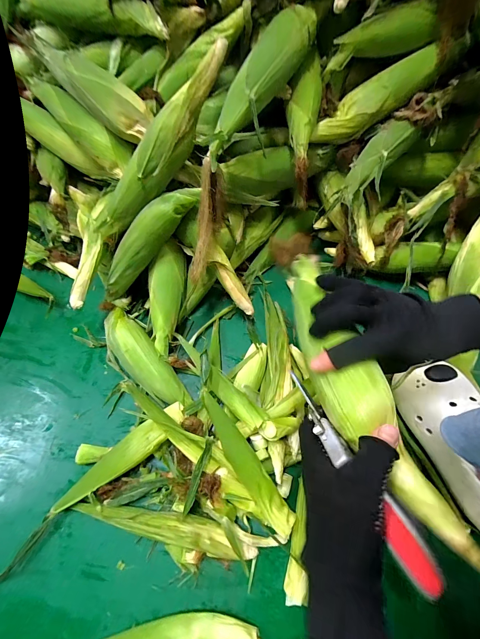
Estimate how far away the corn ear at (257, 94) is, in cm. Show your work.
Opposite edges: (311, 7), (210, 158)
Physical span ≈ 26.6 cm
Span in the image = sqrt((311 - 210)^2 + (158 - 7)^2) = 182 px
Focal length ≈ 280 px
Distance from the camera = focal length * physical span / span in the image = 280 * 26.6 / 182 = 40.9 cm
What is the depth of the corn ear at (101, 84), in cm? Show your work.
Opposite edges: (34, 39), (145, 132)
Physical span ≈ 24.9 cm
Span in the image = sqrt((145 - 34)^2 + (132 - 39)^2) = 145 px
Distance from the camera = focal length * physical span / span in the image = 280 * 24.9 / 145 = 48.1 cm
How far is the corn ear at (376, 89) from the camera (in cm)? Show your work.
Opposite edges: (312, 142), (438, 53)
Physical span ≈ 26.3 cm
Span in the image = sqrt((438 - 312)^2 + (142 - 53)^2) = 154 px
Distance from the camera = focal length * physical span / span in the image = 280 * 26.3 / 154 = 47.8 cm
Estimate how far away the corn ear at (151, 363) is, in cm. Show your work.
Opposite edges: (112, 310), (185, 406)
Physical span ≈ 20.9 cm
Span in the image = sqrt((185 - 112)^2 + (406 - 310)^2) = 121 px
Distance from the camera = focal length * physical span / span in the image = 280 * 20.9 / 121 = 48.4 cm
